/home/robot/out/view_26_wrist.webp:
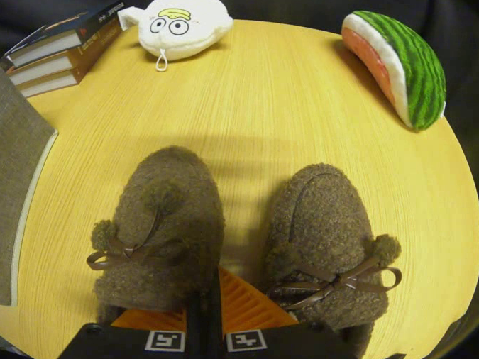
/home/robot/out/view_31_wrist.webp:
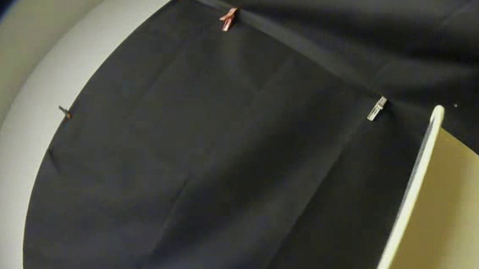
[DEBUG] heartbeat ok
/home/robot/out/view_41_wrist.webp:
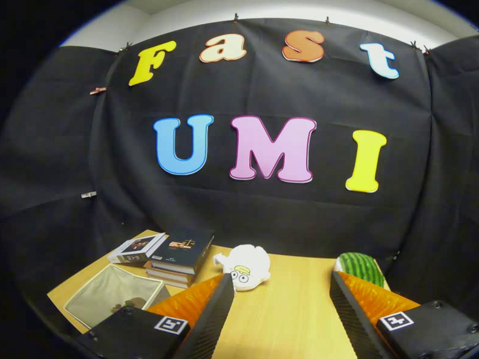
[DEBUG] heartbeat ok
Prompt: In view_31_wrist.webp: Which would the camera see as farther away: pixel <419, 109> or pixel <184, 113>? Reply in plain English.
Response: Pixel <184, 113> is the farther one.

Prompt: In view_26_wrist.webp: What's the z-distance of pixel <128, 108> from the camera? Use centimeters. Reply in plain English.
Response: Its depth is about 26.8 cm.

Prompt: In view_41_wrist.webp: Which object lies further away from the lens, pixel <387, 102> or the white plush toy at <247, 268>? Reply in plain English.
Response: It would be pixel <387, 102>.

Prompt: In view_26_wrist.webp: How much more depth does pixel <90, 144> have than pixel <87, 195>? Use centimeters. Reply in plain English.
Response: Around 3.4 cm, I think.

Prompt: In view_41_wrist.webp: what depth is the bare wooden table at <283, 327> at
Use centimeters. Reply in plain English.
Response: Somewhere near 37.0 cm.

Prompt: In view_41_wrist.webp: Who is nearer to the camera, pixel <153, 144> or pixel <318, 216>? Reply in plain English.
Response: Pretty sure it's pixel <318, 216>.

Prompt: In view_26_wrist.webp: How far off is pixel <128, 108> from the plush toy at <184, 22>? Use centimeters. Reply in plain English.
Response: 17.2 cm

